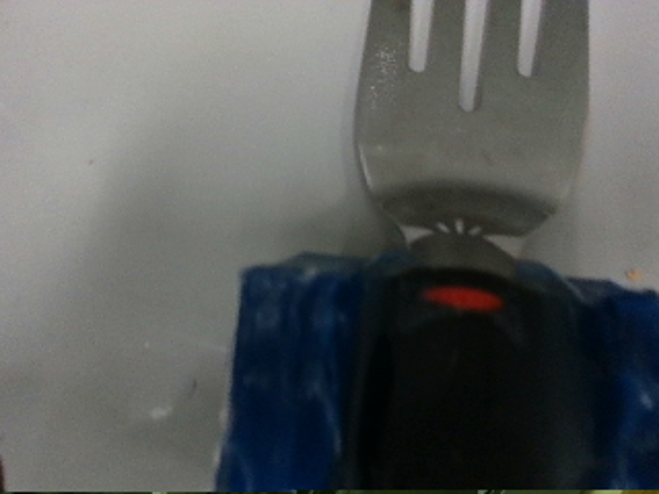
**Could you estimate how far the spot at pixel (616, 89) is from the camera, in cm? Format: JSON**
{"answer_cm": 11.9}

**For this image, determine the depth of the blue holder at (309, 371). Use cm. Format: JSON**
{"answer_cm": 6.4}

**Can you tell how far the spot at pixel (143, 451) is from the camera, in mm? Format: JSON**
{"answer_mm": 110}

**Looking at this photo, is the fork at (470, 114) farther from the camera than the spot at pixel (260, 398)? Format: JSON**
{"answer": true}

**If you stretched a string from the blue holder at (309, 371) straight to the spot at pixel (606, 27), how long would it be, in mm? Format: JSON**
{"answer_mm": 97}

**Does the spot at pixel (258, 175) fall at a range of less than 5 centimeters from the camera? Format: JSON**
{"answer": false}

